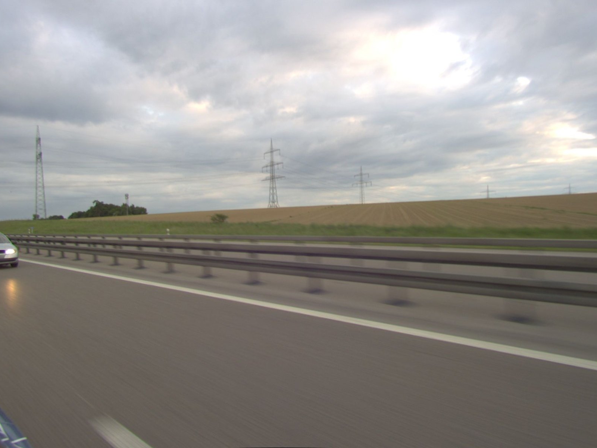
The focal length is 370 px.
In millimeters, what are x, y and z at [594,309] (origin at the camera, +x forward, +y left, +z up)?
(6187, -4752, -1339)

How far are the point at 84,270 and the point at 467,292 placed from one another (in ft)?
41.7

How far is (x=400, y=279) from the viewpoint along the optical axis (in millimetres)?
6707

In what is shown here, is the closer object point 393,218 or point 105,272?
point 105,272

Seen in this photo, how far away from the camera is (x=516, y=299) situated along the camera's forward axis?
19.4 ft

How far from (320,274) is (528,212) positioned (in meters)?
67.5

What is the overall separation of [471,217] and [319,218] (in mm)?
29382

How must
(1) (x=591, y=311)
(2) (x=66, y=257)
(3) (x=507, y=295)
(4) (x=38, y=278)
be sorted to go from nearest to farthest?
(3) (x=507, y=295)
(1) (x=591, y=311)
(4) (x=38, y=278)
(2) (x=66, y=257)

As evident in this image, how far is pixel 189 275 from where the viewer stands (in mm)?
11464

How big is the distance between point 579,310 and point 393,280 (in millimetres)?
2958

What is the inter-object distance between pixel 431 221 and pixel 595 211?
74.1 ft

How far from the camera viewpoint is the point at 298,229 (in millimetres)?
37978

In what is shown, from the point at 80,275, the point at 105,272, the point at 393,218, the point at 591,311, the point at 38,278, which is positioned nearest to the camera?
the point at 591,311

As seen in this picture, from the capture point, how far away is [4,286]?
373 inches

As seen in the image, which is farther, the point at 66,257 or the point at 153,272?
the point at 66,257

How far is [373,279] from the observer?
703cm

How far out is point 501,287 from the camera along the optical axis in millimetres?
5781

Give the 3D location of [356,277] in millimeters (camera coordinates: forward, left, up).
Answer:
(7233, -1107, -1012)

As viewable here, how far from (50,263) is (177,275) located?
8.43 m

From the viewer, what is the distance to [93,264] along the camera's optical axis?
15600 mm

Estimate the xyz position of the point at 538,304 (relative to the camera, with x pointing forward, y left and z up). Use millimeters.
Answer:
(6665, -4179, -1352)

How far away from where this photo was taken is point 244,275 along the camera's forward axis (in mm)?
11094

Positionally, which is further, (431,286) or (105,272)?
(105,272)
